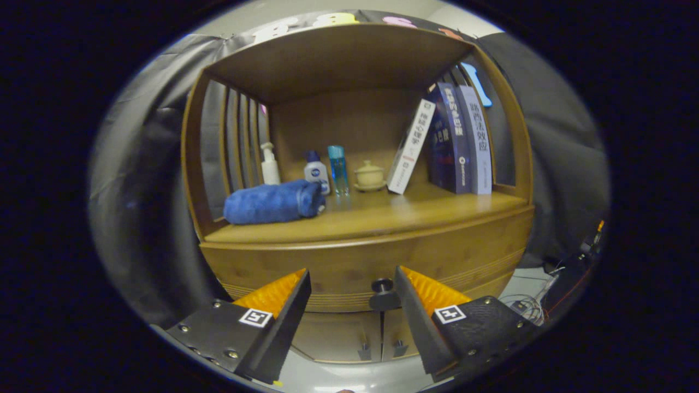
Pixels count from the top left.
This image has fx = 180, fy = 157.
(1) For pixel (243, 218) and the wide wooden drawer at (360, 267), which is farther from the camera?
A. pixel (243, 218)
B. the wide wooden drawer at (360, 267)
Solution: A
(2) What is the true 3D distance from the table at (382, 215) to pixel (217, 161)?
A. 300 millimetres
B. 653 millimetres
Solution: B
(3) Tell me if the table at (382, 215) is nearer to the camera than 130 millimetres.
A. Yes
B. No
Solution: B
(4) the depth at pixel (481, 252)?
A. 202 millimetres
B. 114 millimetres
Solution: A
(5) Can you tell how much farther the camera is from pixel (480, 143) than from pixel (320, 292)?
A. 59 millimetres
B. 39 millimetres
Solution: B
